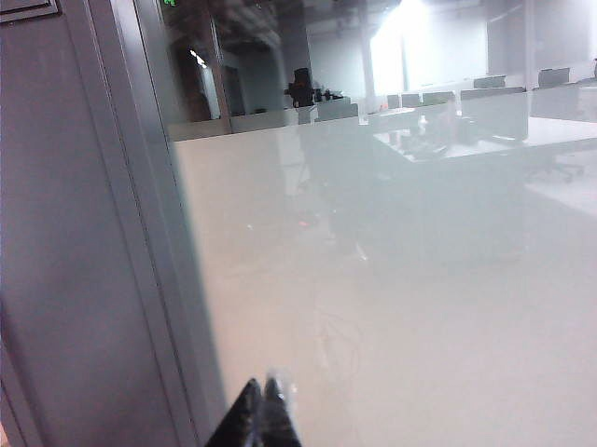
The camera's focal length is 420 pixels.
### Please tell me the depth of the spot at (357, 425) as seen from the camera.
23.9 inches

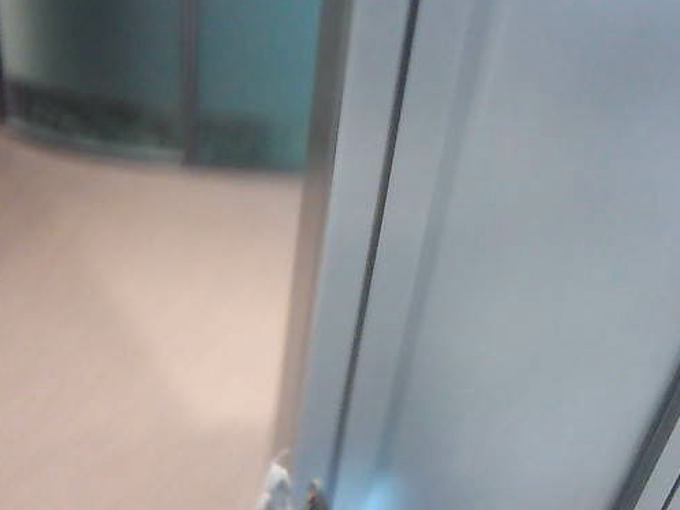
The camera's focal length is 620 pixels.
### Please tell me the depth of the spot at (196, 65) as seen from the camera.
96.5 inches

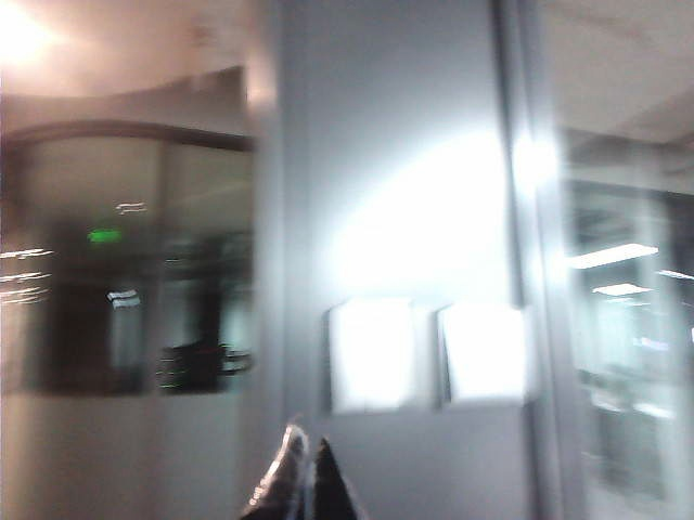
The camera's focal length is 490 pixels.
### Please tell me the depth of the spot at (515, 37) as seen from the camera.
20.1 inches

